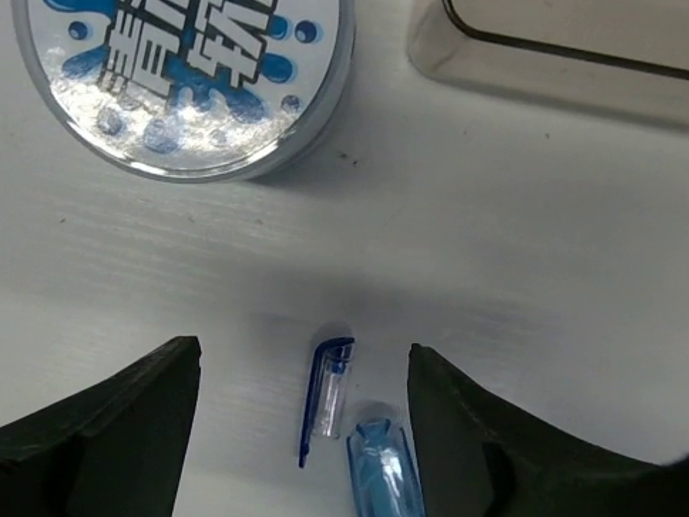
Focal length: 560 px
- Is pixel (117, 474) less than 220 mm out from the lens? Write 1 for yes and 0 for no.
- 1
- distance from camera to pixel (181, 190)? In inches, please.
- About 7 in from the camera.
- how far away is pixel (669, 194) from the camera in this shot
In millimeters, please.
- Its depth is about 179 mm.
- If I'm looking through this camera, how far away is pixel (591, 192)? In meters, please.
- It's roughly 0.18 m from the lens.
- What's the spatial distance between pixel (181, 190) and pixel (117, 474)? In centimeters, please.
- I get 11 cm.
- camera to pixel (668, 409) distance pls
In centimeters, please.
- That's 19 cm.
